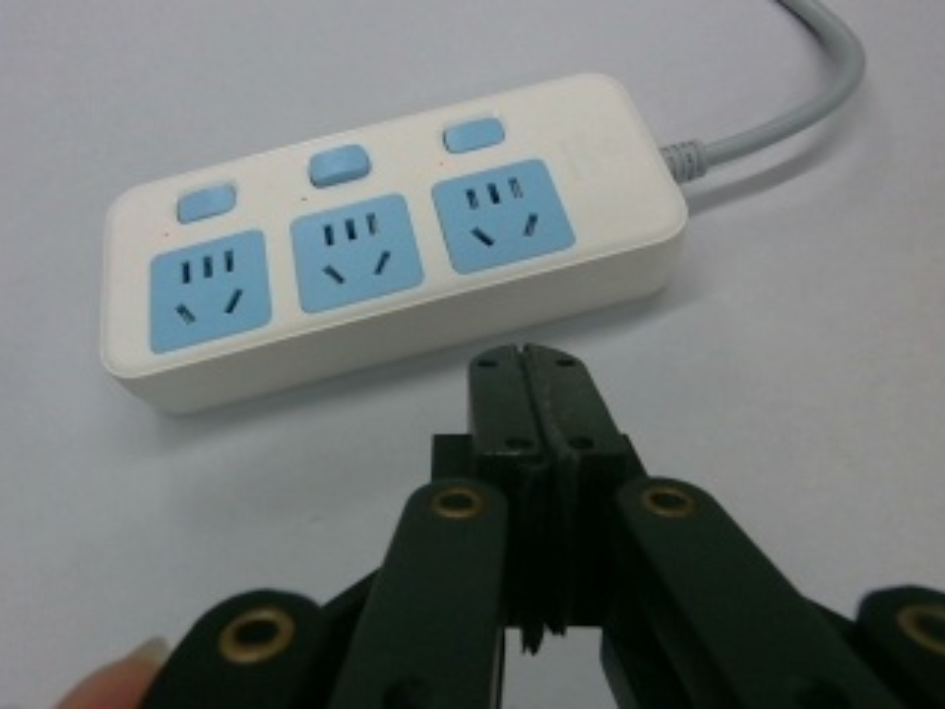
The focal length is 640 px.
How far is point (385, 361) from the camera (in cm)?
19.0
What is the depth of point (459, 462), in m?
0.088
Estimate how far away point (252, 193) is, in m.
0.195
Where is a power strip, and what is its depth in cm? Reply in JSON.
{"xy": [352, 249], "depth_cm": 18.0}
